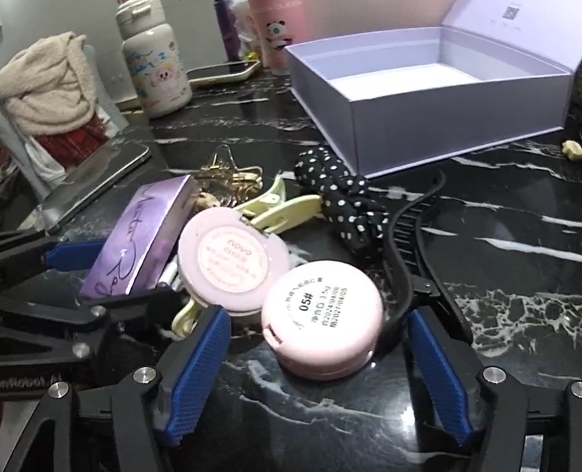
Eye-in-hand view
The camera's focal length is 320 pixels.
1. How far does the bench at pixel (535, 283) lie from the point of view of this shot? [centimeters]
12.6 cm.
2. How far does the point at (338, 126) lie from the point of view of this shot? [centimeters]
21.8 cm.
3. How far does the pink compact at pixel (322, 318) lie from the point of view of this shot? [centimeters]
12.0 cm.
4. How far does the point at (348, 117) lie from the point of view of this shot? [centimeters]
18.6 cm.
